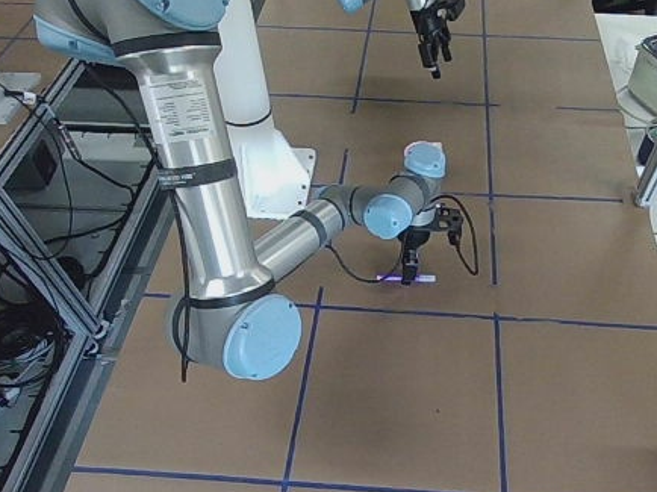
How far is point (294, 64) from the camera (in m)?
1.819
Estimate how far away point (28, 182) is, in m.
2.527
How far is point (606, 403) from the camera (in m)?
1.117
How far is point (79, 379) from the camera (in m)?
2.102
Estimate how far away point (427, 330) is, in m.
1.219
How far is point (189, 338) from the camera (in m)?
0.752
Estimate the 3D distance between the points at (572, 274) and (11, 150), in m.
1.633
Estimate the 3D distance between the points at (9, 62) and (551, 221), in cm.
184.5
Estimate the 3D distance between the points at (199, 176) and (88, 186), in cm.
229.3
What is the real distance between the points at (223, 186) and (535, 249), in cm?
88.4
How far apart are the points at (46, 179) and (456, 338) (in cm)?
229.8
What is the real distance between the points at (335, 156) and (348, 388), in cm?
73.5
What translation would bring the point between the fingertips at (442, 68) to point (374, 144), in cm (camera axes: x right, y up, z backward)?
-18.8, -18.6, -6.3
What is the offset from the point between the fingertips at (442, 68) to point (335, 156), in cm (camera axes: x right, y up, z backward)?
-29.6, -23.0, -3.1
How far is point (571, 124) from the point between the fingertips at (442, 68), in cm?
41.9
